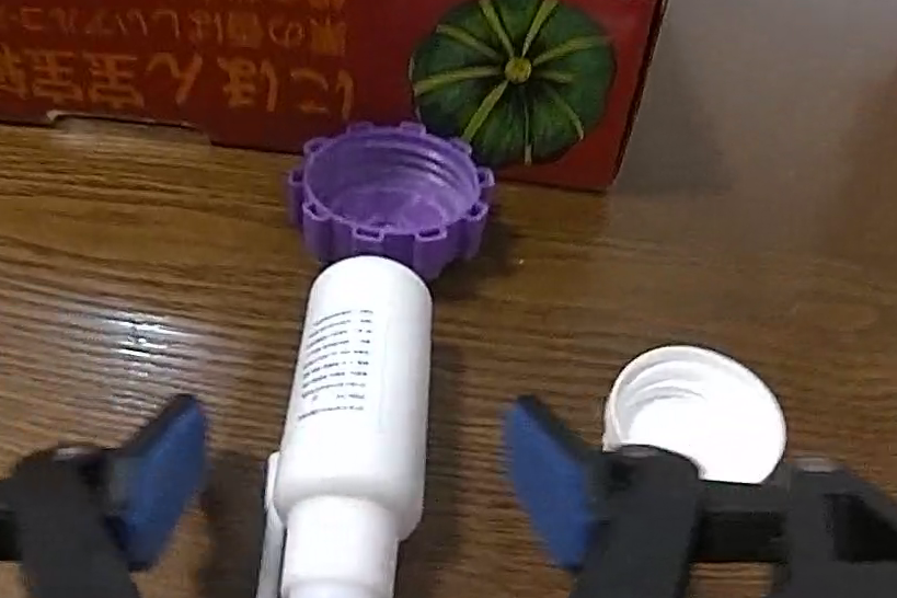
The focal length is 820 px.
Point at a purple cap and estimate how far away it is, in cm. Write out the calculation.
Position in the image: (390, 203)
Edges: (289, 180), (489, 213)
Size in pixels = √((489 − 289)² + (213 − 180)²) = 203 px
Actual size ≈ 5.3 cm
Distance = focal length × actual size ÷ size in pixels = 820 × 5.3 ÷ 203 = 21.4 cm
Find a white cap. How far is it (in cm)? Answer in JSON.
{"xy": [702, 416], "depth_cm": 16.3}
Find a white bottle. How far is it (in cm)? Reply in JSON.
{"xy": [363, 383], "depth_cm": 15.5}
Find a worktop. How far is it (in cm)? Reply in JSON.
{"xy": [850, 263], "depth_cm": 22.9}
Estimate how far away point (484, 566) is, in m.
0.152
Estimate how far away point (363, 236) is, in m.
0.200
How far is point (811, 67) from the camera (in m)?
0.339
